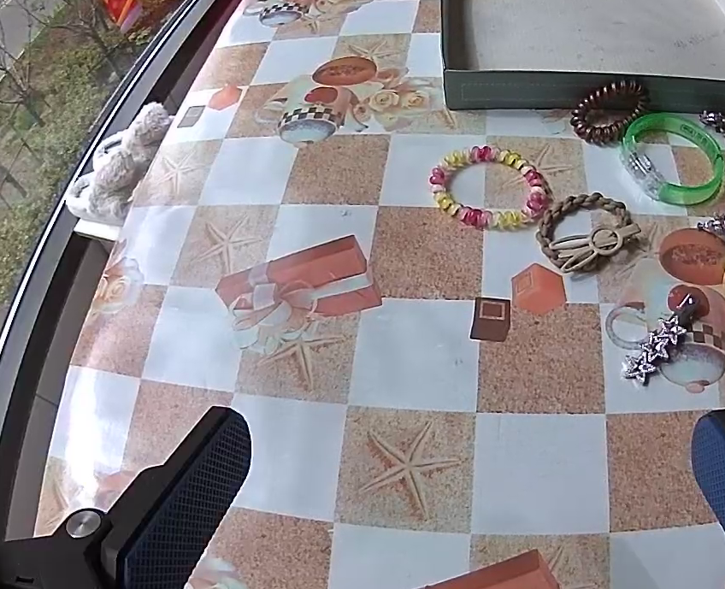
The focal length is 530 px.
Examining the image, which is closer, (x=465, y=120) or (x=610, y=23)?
(x=465, y=120)

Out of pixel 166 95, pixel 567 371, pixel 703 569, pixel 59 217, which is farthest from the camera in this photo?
pixel 166 95

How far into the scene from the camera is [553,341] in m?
0.267

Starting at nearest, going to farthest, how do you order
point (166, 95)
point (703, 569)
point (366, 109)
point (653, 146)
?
1. point (703, 569)
2. point (653, 146)
3. point (366, 109)
4. point (166, 95)

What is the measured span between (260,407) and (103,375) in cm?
11.6

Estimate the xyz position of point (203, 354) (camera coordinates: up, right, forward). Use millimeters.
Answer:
(-36, -95, 304)

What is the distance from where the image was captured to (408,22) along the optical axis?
42.8 cm

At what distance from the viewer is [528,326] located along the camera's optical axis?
27.4 cm

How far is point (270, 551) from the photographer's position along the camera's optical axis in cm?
24.1

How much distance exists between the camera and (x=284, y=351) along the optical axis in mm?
295

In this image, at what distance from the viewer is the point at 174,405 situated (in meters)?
0.291

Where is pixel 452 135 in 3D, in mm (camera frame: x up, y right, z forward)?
(110, 61, 350)

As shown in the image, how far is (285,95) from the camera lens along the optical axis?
403 mm

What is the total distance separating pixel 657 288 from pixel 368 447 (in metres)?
0.184

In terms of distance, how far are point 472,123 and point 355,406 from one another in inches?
8.35

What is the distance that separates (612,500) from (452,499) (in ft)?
0.256

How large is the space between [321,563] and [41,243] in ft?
3.150

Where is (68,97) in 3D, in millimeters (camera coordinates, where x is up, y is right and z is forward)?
(394, -650, 950)

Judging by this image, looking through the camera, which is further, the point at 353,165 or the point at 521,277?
the point at 353,165

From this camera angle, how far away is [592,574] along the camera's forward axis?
20.4 centimetres

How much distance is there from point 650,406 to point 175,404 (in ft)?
0.857

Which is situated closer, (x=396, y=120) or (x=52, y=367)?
(x=396, y=120)

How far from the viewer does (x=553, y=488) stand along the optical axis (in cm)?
23.1
